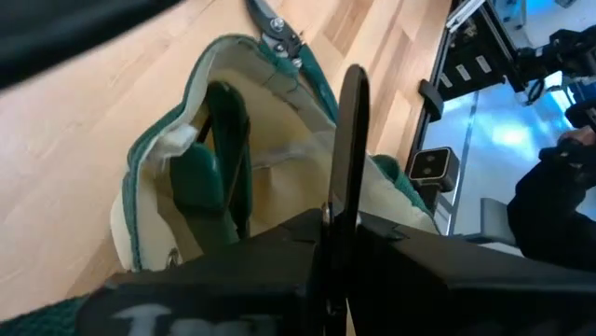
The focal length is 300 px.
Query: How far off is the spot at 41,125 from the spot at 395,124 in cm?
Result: 34.5 cm
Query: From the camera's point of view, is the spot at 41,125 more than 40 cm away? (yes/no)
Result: No
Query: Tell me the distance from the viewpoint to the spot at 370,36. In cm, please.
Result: 38.1 cm
